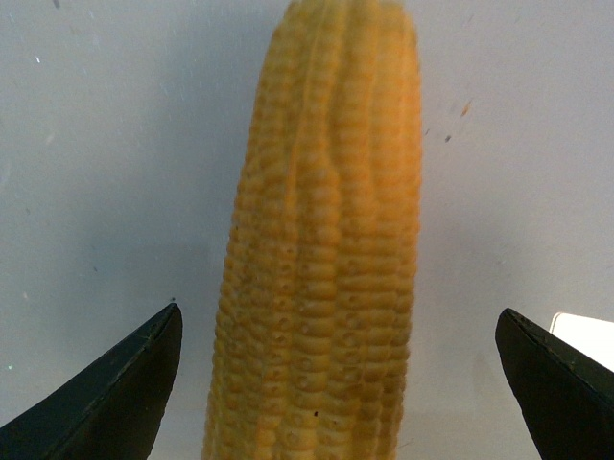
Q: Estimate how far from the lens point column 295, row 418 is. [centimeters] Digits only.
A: 7.8
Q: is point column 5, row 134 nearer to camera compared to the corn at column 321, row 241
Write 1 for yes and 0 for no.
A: 0
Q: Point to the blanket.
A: Not visible.
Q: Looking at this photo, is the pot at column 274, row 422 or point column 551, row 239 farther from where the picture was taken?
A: Not in frame.
